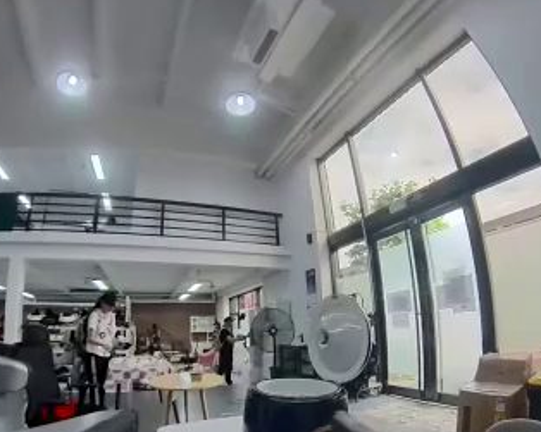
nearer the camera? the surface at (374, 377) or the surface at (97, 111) the surface at (374, 377)
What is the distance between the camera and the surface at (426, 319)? about 3.58 m
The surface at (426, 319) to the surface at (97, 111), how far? about 8.22 m
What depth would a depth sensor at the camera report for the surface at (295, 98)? about 6.41 m
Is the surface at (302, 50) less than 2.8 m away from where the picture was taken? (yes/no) no
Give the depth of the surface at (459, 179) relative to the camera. about 3.59 m
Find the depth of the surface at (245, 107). about 5.85 m
